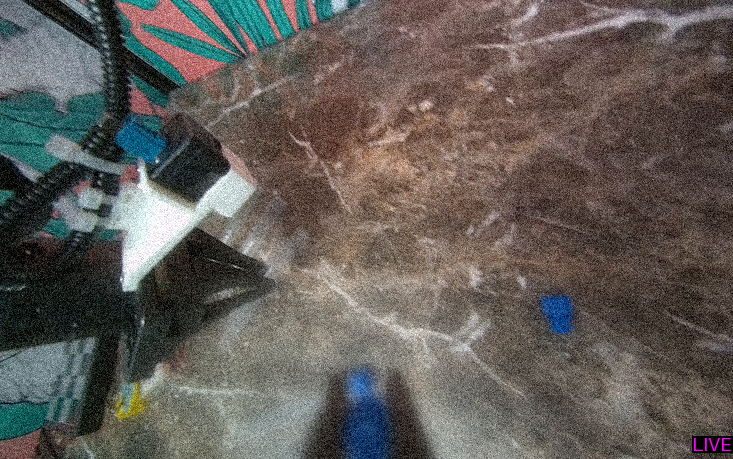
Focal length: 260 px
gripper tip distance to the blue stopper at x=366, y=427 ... 0.020 meters
